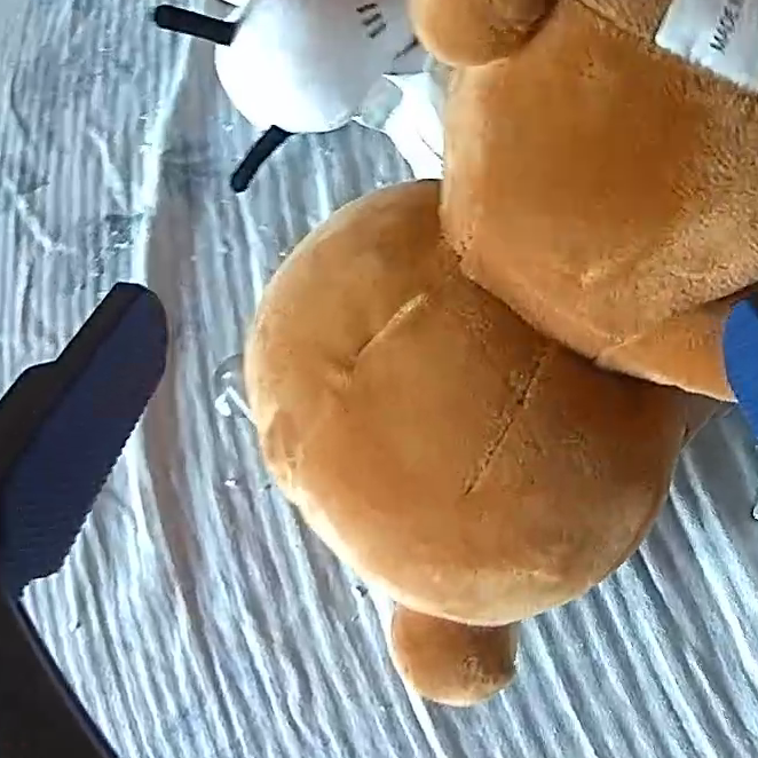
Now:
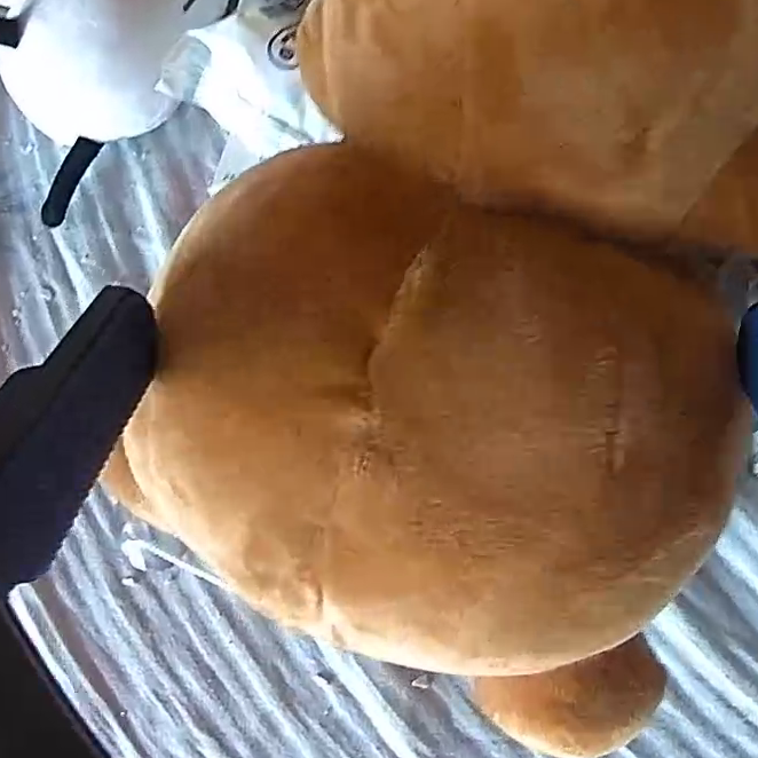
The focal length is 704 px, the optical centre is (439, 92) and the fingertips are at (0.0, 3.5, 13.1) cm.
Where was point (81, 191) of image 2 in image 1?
[269, 170]
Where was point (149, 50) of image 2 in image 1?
[341, 68]
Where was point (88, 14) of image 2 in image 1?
[289, 28]
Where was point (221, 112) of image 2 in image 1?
[394, 137]
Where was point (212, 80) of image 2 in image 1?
[398, 115]
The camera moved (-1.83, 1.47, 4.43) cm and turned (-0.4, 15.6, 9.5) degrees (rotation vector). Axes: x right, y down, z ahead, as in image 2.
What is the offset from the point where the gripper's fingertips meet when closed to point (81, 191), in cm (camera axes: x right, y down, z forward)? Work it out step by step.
Same point in image 1: (269, 170)
Lens distortion: too large to triangulate
Depth by eye ≈ 21.8 cm
Right of the camera ≈ -12.3 cm
Down from the camera ≈ 3.4 cm
From the fingertips = (right, down, depth) - fingertips = (-12.3, 3.4, 21.8) - (0.0, 3.5, 13.1) = (-12.3, -0.1, 8.7) cm
If I closed now, would that point be between the fingertips? no
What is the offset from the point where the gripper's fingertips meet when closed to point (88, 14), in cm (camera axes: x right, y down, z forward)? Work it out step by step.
Same point in image 1: (289, 28)
Lens distortion: too large to triangulate
Depth by eye ≈ 19.0 cm
Right of the camera ≈ -10.4 cm
Down from the camera ≈ -2.3 cm
From the fingertips = (right, down, depth) - fingertips = (-10.4, -2.3, 19.0) - (0.0, 3.5, 13.1) = (-10.4, -5.8, 5.9) cm
If I closed now, would that point be between the fingertips? no
